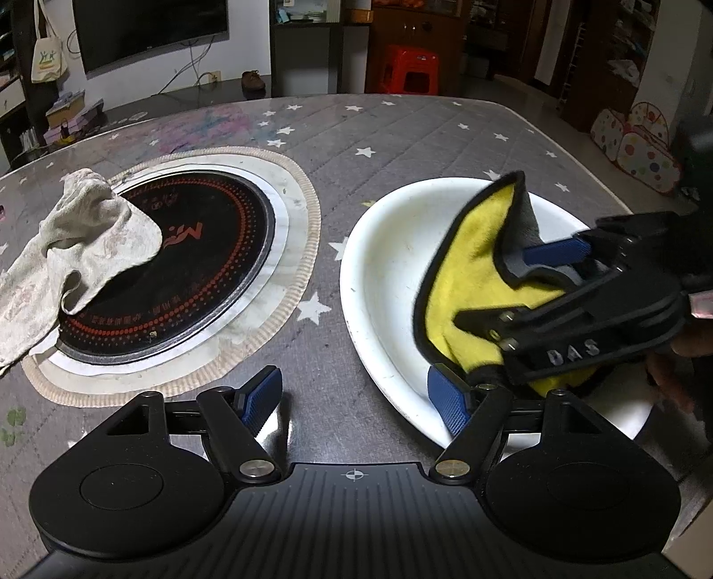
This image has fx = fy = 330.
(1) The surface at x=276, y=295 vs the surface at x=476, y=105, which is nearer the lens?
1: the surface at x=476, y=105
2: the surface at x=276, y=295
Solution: 2
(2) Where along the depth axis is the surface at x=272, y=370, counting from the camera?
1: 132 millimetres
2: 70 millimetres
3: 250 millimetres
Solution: 1
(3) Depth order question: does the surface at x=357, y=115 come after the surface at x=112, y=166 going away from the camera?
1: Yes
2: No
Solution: 1
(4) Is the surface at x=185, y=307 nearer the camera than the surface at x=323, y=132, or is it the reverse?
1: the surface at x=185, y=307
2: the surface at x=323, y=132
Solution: 1
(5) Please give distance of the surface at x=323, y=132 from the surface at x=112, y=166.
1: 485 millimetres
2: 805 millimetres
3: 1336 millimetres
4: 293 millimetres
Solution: 4
